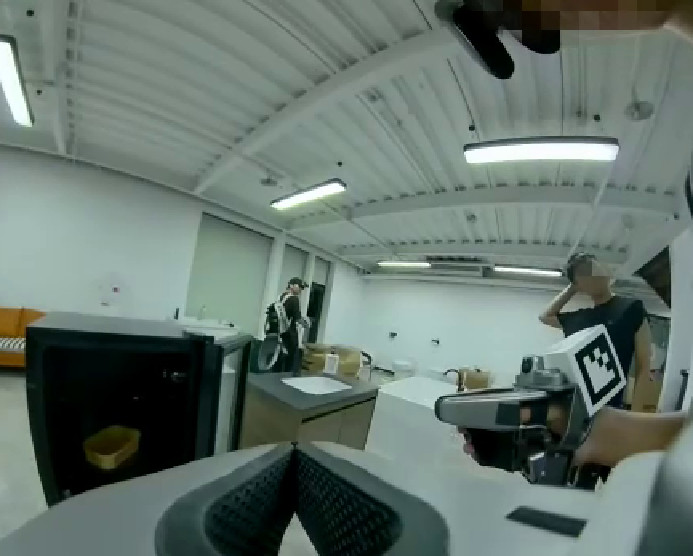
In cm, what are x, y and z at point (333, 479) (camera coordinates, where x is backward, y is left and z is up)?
(-6.5, 0.1, -6.8)

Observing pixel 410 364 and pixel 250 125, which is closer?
pixel 250 125

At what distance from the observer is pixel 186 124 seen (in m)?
2.102

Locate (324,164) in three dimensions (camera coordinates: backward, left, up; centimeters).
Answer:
(-296.8, 23.9, 142.8)

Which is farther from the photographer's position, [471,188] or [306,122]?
[471,188]

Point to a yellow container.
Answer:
(111, 446)

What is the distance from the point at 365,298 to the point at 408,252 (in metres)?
1.666

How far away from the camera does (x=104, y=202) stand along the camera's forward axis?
226.2 cm

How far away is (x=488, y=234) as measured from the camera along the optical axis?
164.00 inches

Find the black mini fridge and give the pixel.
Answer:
[122,398]

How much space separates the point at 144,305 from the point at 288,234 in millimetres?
3160

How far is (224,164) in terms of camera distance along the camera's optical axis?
264.3 cm

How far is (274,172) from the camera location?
3.037m

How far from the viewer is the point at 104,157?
2.170 m

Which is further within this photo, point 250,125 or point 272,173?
point 272,173

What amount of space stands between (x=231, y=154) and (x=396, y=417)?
3.343 metres

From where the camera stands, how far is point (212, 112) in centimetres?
200.3

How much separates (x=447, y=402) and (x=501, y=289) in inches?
235.92

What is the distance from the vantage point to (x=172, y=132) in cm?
218.6
